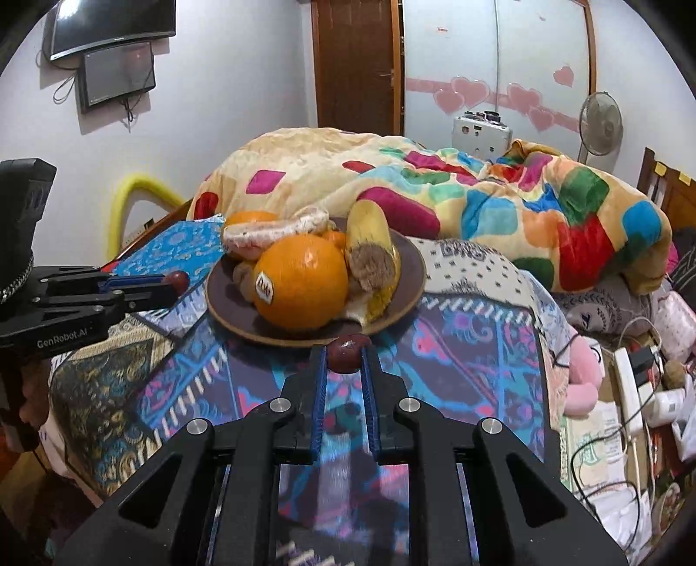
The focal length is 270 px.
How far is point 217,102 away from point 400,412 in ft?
6.25

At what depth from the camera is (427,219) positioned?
431 millimetres

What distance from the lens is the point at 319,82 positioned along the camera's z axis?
211.8 cm

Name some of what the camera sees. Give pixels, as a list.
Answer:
- fan [600,118]

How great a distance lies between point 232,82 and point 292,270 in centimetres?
195.1

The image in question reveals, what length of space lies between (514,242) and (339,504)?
1.559 ft

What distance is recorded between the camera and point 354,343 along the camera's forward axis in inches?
4.89

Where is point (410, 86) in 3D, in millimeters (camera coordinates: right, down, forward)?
(507, -1461, 1496)

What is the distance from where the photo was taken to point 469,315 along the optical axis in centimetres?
19.8

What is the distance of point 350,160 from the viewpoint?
2.090 ft

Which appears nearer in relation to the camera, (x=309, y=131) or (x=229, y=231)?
(x=229, y=231)

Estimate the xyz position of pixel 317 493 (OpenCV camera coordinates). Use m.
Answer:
(-0.012, 0.105, 0.109)

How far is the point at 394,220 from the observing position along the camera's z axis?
0.43m

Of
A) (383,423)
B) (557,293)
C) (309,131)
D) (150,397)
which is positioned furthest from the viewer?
(309,131)

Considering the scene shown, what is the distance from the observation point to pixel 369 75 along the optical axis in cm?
193.6

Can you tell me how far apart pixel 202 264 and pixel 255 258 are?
13.3 cm

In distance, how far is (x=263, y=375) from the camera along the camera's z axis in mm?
169

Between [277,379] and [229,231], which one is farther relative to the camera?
[229,231]
